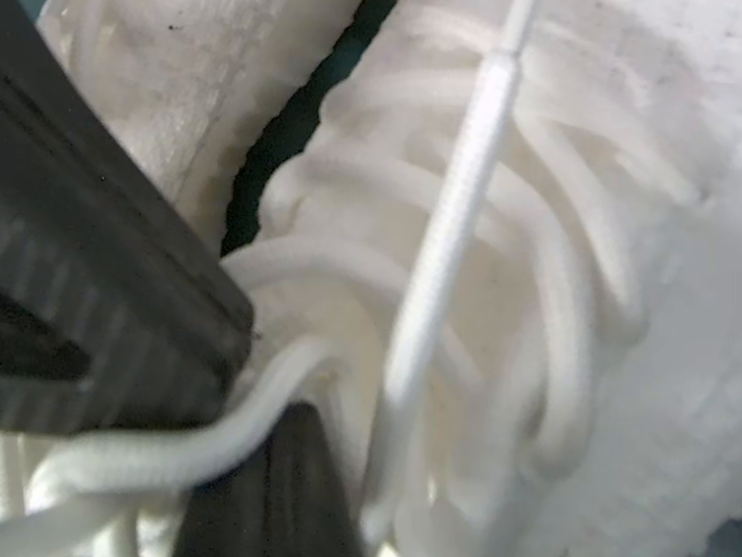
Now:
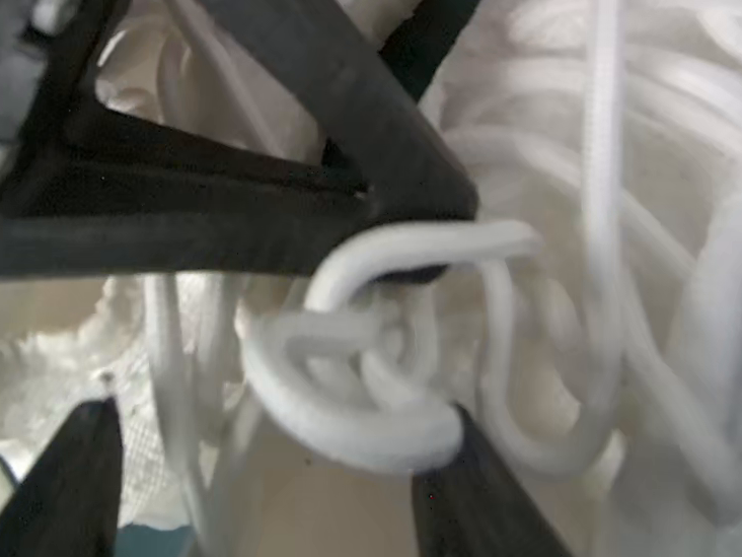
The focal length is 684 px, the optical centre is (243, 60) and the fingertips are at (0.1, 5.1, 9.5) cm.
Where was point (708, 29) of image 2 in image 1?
[523, 133]
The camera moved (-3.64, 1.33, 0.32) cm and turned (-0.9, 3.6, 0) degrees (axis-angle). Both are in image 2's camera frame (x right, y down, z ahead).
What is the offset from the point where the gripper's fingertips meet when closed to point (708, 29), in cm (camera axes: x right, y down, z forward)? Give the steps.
In image 1: (523, 133)
Lens distortion: small
Corrected for the turn = (523, 133) rotated by (0.9, -3.6, 0) degrees = (474, 121)
Shift in x = 474 - 708 = -234 px
Pixels from centre = 474 - 243 = 231 px
Depth = (focal length · move right - pixels from centre · move ahead) / shift = (684 · (-3.64) - 231 · 0.32) / (-234) = (-2489.76 - 73.92) / (-234) = -2563.68 / (-234) = 11.0 cm
Right of the camera = (x - centre x) · depth / focal length = (708 - 243) · 11.0 / 684 = 7.5 cm
Down from the camera = (y - centre y) · depth / focal length = (29 - 60) · 11.0 / 684 = -0.5 cm
Offset = (right, down, depth) - fingertips = (7.5, -0.5, 11.0) - (0.1, 5.1, 9.5) = (7.4, -5.6, 1.5) cm
Between the fingers? no
